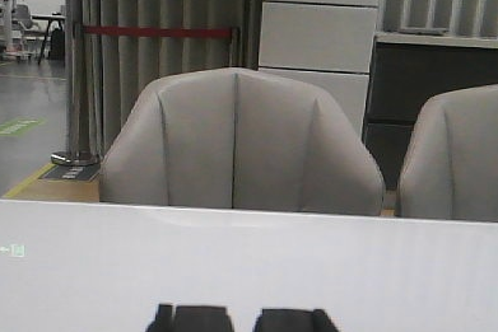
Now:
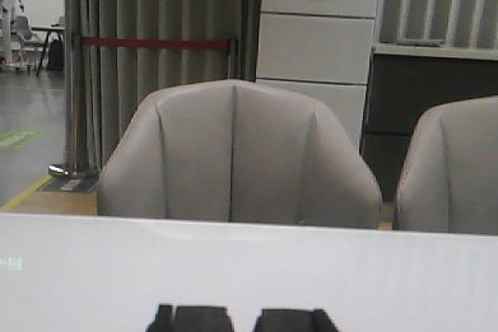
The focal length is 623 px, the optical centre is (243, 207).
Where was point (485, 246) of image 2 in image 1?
[488, 233]
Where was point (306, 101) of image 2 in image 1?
[308, 88]
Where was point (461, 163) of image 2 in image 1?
[464, 151]
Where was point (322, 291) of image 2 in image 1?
[325, 279]
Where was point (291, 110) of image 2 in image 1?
[293, 97]
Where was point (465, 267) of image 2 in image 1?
[467, 254]
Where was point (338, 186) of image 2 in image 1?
[340, 173]
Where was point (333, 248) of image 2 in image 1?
[335, 235]
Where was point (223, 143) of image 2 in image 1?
[225, 130]
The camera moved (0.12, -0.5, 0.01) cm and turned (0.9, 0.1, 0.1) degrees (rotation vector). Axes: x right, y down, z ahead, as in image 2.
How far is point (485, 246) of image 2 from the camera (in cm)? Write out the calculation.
Match in image 1: (488, 233)
Lens distortion: small
With the camera's turn undone = (488, 233) rotated by (-0.9, -0.1, -0.1) degrees = (487, 242)
Shift in y = 242 - 246 = -4 px, too small to triangulate
Depth by eye: about 85.4 cm
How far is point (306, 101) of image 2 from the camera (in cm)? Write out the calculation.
Match in image 1: (308, 88)
Lens distortion: small
With the camera's turn undone = (308, 88) rotated by (-0.9, -0.1, -0.1) degrees = (307, 98)
Shift in y = 98 - 101 = -3 px, too small to triangulate
Depth by eye: about 117.4 cm
